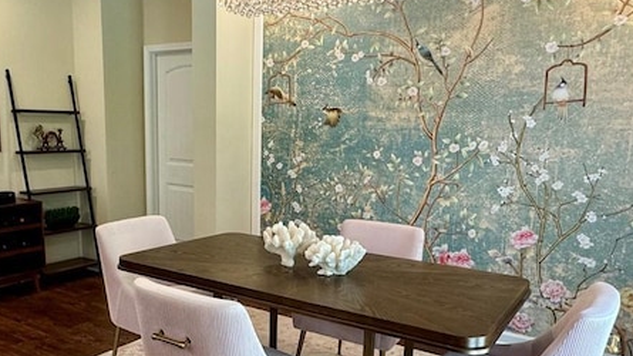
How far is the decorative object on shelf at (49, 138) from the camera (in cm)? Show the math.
Endpoints: (32, 133), (63, 133)
Physical size: about 27.4 cm
Size in pixels = 63 - 32 = 31 px
Focal length: about 530 px
Distance from the camera = focal length * physical size / size in pixels = 530 * 27.4 / 31 = 468.5 cm
